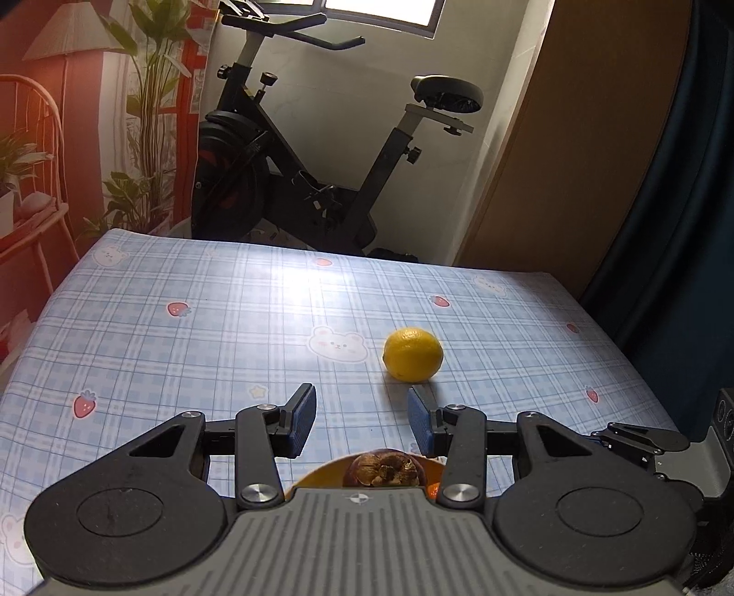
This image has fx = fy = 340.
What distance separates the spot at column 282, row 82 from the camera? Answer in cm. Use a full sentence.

The distance from the camera to the spot at column 282, row 82 is 115.3 centimeters.

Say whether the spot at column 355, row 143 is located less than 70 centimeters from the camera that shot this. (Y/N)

N

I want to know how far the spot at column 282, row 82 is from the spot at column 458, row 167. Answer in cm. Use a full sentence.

The straight-line distance between the spot at column 282, row 82 and the spot at column 458, row 167 is 79.3 centimeters.

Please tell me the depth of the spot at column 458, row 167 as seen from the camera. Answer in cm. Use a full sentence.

Measured from the camera, the spot at column 458, row 167 is 119.4 centimeters away.

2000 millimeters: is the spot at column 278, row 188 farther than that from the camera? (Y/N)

N

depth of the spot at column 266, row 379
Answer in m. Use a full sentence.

The range from the camera to the spot at column 266, row 379 is 0.306 meters.

